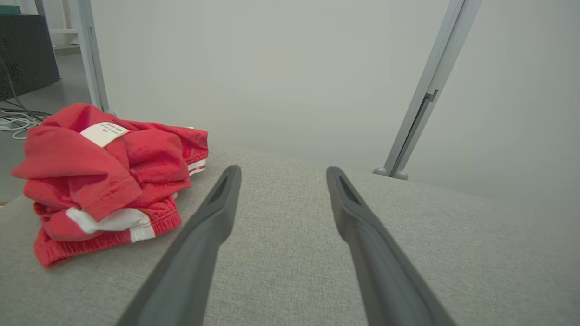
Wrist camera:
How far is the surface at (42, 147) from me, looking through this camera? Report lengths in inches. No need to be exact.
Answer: 8
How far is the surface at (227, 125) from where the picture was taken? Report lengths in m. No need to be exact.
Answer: 0.74
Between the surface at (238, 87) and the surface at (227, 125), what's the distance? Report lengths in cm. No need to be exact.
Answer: 13
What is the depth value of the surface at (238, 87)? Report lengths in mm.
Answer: 673
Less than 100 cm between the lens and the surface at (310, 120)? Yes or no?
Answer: Yes
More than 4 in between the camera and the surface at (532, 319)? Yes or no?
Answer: Yes
